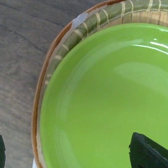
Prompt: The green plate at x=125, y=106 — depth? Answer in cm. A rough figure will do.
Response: That's 15 centimetres.

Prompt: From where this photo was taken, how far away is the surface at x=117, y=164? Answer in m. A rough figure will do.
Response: Roughly 0.14 metres.

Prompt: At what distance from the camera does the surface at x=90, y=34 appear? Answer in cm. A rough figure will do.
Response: Around 14 centimetres.

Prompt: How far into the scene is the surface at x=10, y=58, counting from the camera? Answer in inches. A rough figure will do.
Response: About 7 inches from the camera.

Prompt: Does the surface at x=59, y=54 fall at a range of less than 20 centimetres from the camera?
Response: yes

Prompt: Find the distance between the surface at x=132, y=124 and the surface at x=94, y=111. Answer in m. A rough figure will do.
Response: About 0.03 metres apart.

